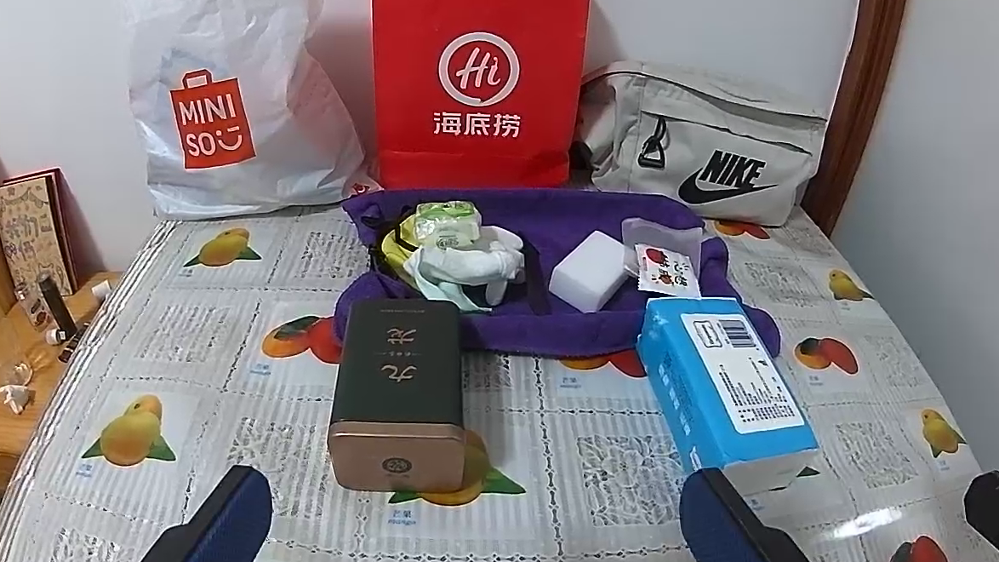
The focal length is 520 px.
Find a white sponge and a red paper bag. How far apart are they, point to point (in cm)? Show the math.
White sponge: at (585, 278), depth ≈ 45.2 cm
Red paper bag: at (476, 48), depth ≈ 49.5 cm
Difference across the image ≈ 26.8 cm
Depth difference = 49.5 - 45.2 = 4.3 cm
Total distance = √(difference across the image² + depth difference²) = √(26.8² + 4.3²) = 27.1 cm
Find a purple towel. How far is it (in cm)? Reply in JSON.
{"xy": [552, 221], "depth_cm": 56.5}
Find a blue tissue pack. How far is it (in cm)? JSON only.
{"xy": [732, 413], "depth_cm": 31.7}
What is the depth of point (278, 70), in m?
0.43
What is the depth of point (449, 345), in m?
0.34
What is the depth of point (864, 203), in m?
0.67
